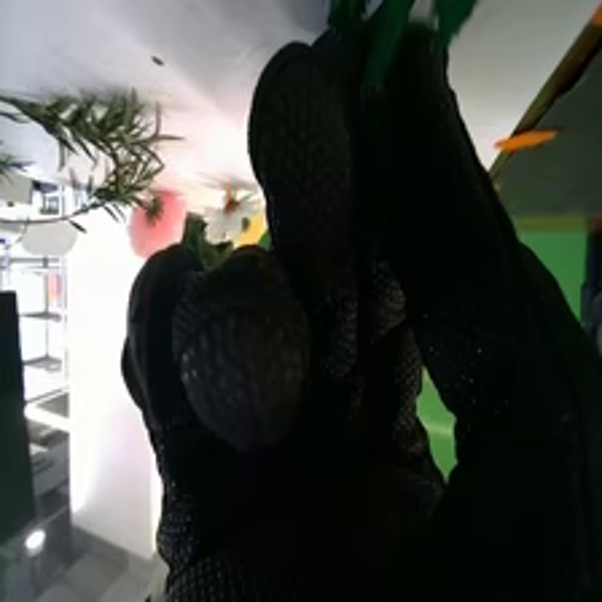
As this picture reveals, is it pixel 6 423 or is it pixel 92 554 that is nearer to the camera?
pixel 6 423

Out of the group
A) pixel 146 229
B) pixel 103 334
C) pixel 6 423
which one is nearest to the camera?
pixel 146 229

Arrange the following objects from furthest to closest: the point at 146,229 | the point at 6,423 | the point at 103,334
1. the point at 103,334
2. the point at 6,423
3. the point at 146,229

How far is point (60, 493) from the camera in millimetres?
3474

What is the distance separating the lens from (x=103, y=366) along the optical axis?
2.820 metres

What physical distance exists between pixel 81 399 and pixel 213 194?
3.382 meters

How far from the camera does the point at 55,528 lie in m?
3.253

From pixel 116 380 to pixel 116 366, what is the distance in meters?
0.071

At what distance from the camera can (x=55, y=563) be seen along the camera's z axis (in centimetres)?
297.4

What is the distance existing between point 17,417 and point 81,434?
8.613 feet

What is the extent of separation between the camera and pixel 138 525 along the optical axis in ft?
9.115

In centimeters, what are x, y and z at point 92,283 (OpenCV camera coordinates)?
(-197.7, -8.0, 281.8)

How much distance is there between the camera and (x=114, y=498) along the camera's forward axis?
2.835 meters

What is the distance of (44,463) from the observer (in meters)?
3.700

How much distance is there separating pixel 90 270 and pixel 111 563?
1609mm

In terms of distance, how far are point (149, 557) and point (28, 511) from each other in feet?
7.609

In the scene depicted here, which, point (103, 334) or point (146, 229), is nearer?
point (146, 229)

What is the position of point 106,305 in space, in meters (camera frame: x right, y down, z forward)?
(-1.833, 0.033, 2.792)

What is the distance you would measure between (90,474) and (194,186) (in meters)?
3.455

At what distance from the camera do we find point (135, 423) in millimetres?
2748

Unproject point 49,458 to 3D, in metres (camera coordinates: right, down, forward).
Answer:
(-3.178, 1.122, 3.760)

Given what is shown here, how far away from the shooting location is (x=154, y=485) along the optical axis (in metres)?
2.753
